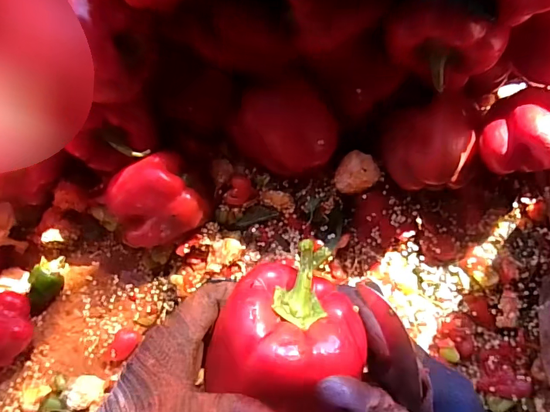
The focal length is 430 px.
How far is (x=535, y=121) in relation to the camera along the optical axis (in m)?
0.342

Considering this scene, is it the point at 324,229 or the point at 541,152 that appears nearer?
the point at 541,152

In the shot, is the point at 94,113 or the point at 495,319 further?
the point at 495,319

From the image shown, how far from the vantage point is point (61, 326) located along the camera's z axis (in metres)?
0.499

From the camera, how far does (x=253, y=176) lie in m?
0.451

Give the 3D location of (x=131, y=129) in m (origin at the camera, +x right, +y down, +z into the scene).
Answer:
(-0.138, -0.074, 0.419)

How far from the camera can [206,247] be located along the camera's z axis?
18.10 inches

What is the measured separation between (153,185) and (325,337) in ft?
0.804

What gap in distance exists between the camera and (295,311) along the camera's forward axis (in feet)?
0.806

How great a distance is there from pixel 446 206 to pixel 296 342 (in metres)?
0.279

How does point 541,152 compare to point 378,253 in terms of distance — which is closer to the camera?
point 541,152

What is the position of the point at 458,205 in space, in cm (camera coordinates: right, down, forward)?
(18.6, -0.1, 43.9)

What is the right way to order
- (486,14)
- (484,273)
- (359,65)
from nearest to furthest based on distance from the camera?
1. (486,14)
2. (359,65)
3. (484,273)

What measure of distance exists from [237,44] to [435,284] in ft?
1.005

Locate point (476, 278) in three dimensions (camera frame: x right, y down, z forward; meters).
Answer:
(0.202, 0.073, 0.436)

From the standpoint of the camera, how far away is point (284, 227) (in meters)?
0.459

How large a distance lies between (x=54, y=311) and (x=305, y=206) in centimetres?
31.5

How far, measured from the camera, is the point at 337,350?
22.8cm

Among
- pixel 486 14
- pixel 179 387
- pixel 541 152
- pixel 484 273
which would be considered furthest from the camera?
pixel 484 273

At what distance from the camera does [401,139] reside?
40.7 cm

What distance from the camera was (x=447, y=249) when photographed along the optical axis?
17.37 inches

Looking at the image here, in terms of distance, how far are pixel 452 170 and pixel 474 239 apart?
0.103m

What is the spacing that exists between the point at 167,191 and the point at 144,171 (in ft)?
0.096
